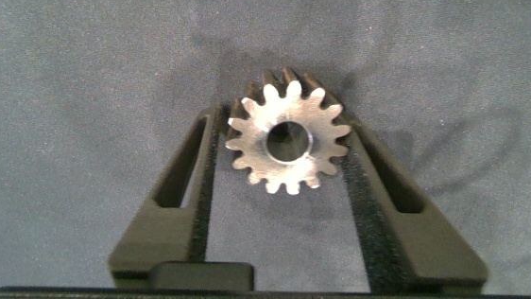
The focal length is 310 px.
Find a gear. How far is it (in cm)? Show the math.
Position in the image: (287, 134)
Edge pixels: (247, 178), (325, 92)
Span in the image = √((325 - 247)² + (178 - 92)²) = 116 px
Physical span ≈ 4.2 cm
Depth = focal length × physical span / span in the image = 310 × 4.2 / 116 = 11.2 cm
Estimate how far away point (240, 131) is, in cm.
10.5
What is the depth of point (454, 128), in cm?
12.8
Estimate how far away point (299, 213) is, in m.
0.14
